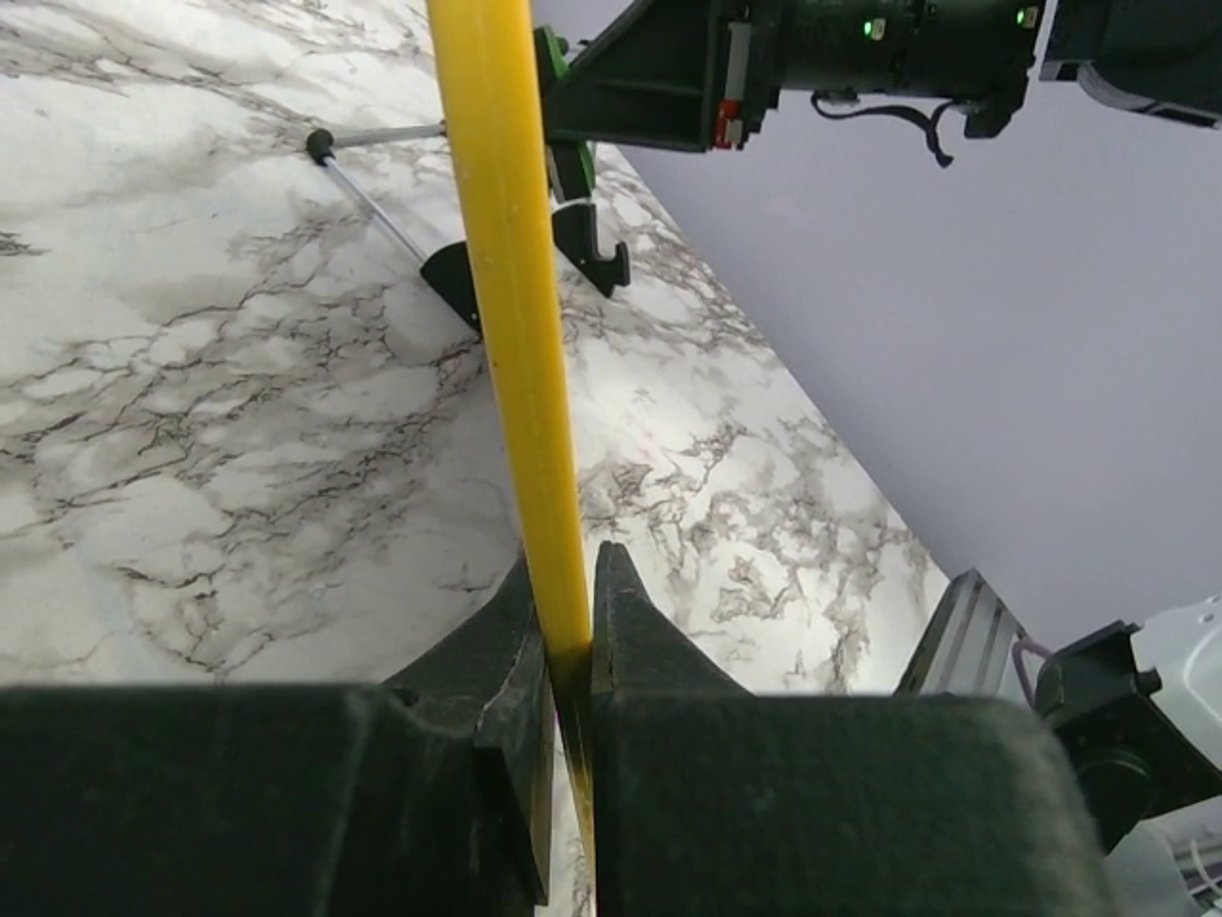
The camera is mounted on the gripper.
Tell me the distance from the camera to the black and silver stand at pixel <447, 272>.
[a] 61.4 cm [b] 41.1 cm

b

